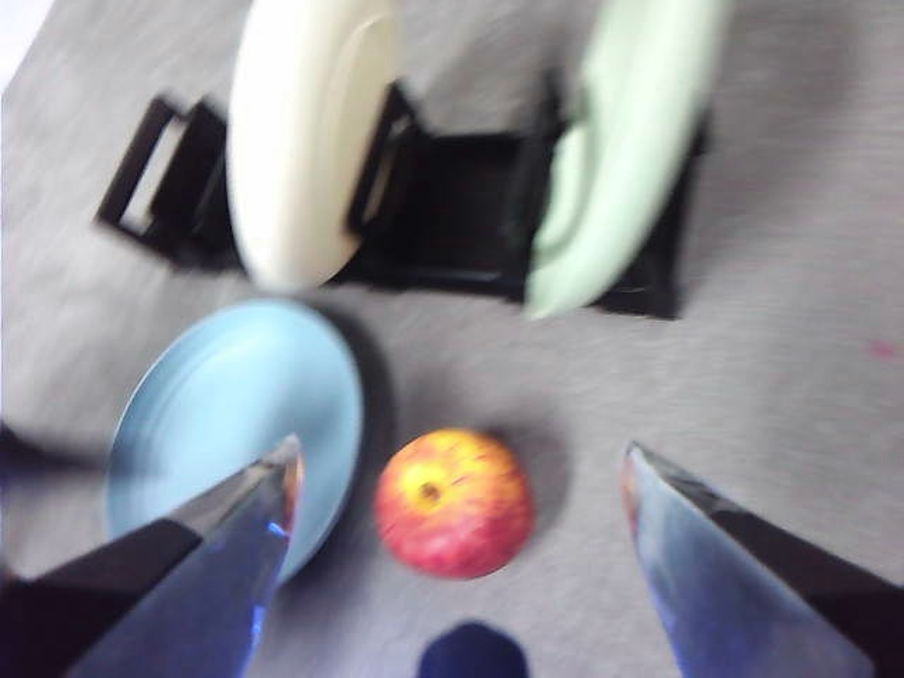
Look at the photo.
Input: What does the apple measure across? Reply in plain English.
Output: Close to 7.5cm.
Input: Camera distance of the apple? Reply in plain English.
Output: Close to 28.2cm.
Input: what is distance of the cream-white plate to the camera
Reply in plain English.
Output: The camera is 28.5cm from the cream-white plate.
